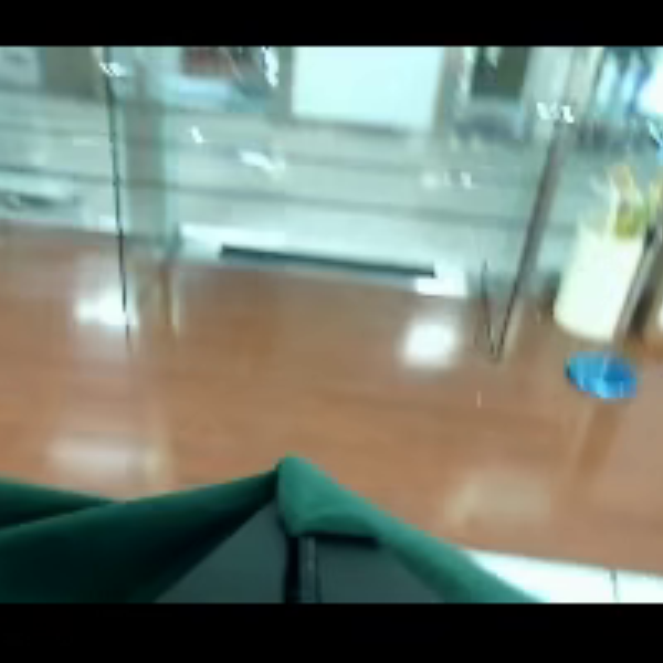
> Along the viewing direction, how far away is the point at (97,469)?
Options: 2ft | 3ft | 1ft | 6ft
3ft
> I'd like the distance from the camera to the point at (283,346).
Options: 4ft | 6ft
4ft
> Please tell me whether the point at (227,425) or the point at (286,183) is farther from the camera.
Options: the point at (286,183) | the point at (227,425)
the point at (286,183)
> Estimate how far from the lens the point at (455,223) is.
Options: 3ft | 5ft
5ft
> how far away is the point at (290,180) from the camera in this shot
Options: 10ft | 5ft
5ft
> Looking at this photo, what's the depth of the point at (439,256)?
Options: 11ft | 1ft | 3ft | 5ft
5ft
